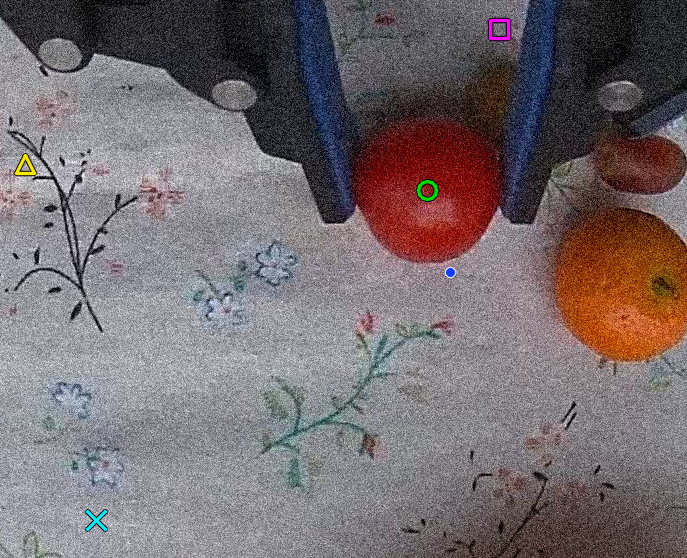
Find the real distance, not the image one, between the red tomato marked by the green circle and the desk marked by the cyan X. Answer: 4.1 in
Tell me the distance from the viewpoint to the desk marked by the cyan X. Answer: 4.7 in
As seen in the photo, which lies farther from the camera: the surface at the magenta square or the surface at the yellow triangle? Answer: The surface at the magenta square
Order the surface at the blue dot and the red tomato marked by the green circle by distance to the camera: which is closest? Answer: The red tomato marked by the green circle
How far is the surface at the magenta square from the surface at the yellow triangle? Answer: 4.8 in
